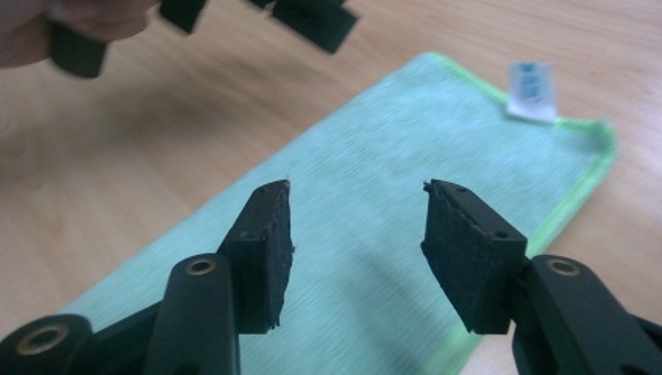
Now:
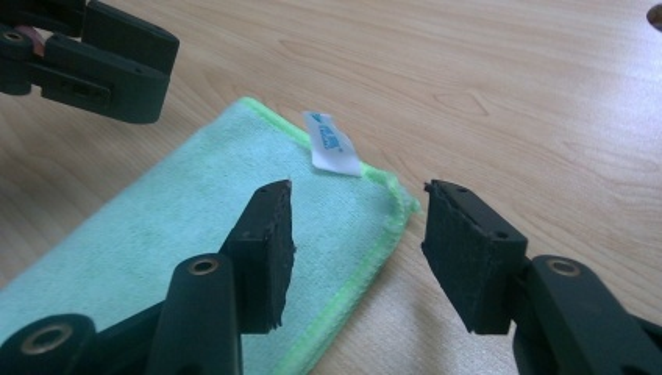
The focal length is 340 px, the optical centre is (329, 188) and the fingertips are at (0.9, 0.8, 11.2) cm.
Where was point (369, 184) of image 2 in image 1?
[566, 131]
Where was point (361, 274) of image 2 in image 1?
[561, 211]
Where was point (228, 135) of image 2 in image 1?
[417, 81]
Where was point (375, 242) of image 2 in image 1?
[581, 181]
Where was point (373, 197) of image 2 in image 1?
[573, 142]
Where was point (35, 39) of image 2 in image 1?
out of view
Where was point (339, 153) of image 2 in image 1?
[536, 103]
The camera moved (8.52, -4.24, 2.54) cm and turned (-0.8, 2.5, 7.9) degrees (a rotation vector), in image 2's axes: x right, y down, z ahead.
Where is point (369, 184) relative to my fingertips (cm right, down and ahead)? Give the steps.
In image 1: (566, 131)
Lens distortion: small
Corrected for the turn = (566, 131) rotated by (0.8, -2.5, -7.9) degrees = (535, 98)
Disparity in x = 535 − 369 = 166 px
Pixels from centre = 535 − 329 = 206 px
Depth = (focal length × move right − pixels from centre × move ahead) / disparity = (340 × 8.52 − 206 × 2.54) / 166 = (2896.8 − 523.24) / 166 = 2373.56 / 166 = 14.3 cm
Right of the camera = (x − centre x) × depth / focal length = (369 − 329) × 14.3 / 340 = 1.7 cm
Down from the camera = (y − centre y) × depth / focal length = (184 − 188) × 14.3 / 340 = -0.2 cm
Offset = (right, down, depth) − fingertips = (1.7, -0.2, 14.3) − (0.9, 0.8, 11.2) = (0.8, -1.0, 3.1) cm
If I closed now, would that point be between the fingertips? no
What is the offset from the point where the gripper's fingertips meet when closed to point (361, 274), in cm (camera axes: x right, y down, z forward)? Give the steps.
In image 1: (561, 211)
Lens distortion: small
Corrected for the turn = (561, 211) rotated by (0.8, -2.5, -7.9) degrees = (540, 175)
Disparity in x = 540 − 361 = 179 px
Pixels from centre = 540 − 329 = 211 px
Depth = (focal length × move right − pixels from centre × move ahead) / disparity = (340 × 8.52 − 211 × 2.54) / 179 = (2896.8 − 535.94) / 179 = 2360.86 / 179 = 13.2 cm
Right of the camera = (x − centre x) × depth / focal length = (361 − 329) × 13.2 / 340 = 1.2 cm
Down from the camera = (y − centre y) × depth / focal length = (274 − 188) × 13.2 / 340 = 3.3 cm
Offset = (right, down, depth) − fingertips = (1.2, 3.3, 13.2) − (0.9, 0.8, 11.2) = (0.3, 2.5, 2.0) cm
If I closed now, would that point be between the fingertips? no
